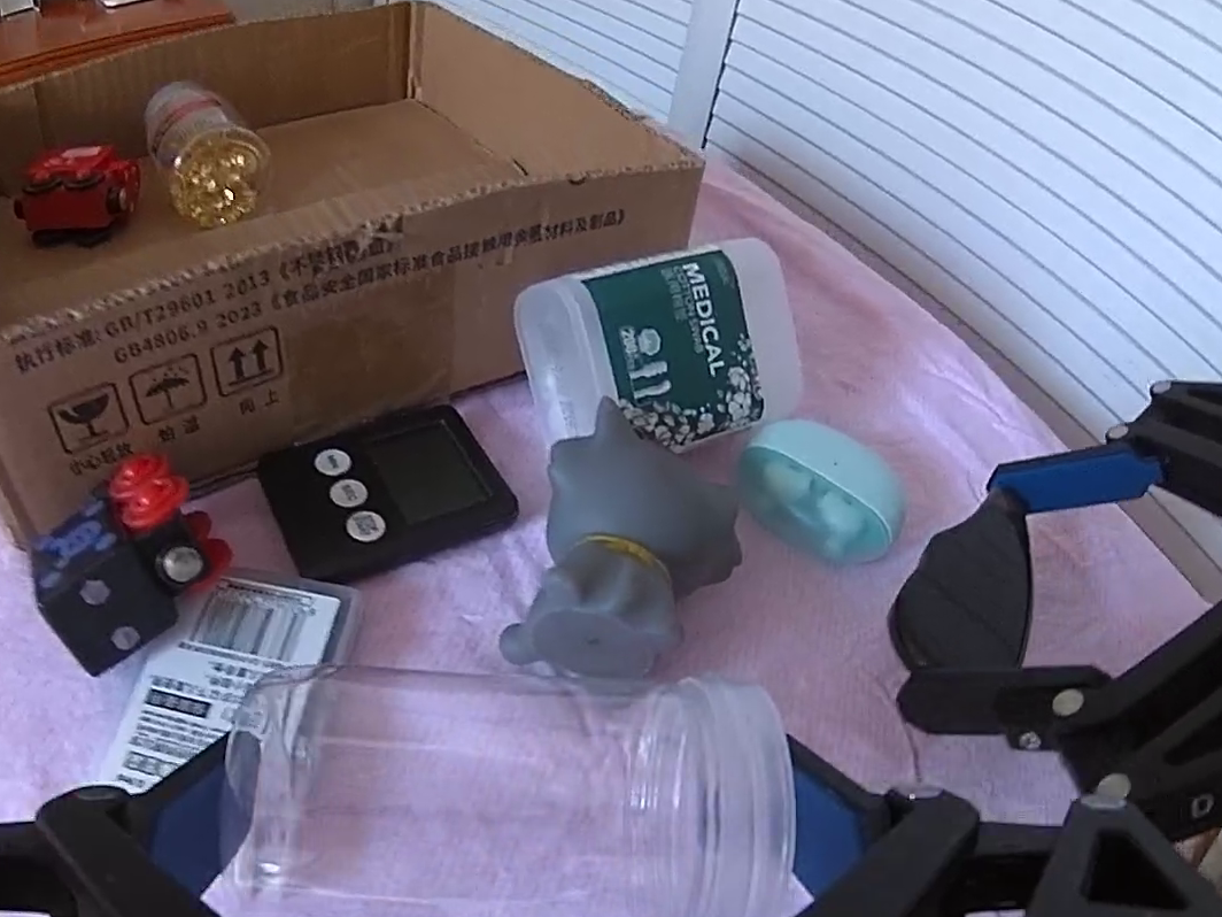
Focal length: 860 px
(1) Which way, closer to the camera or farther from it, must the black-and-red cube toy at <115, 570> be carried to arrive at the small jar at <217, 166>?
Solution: Farther
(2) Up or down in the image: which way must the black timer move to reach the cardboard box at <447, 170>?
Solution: Up
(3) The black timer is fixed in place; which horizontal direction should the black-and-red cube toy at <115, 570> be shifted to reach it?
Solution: Right
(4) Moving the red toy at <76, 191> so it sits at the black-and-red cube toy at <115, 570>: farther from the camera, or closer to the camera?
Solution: Closer
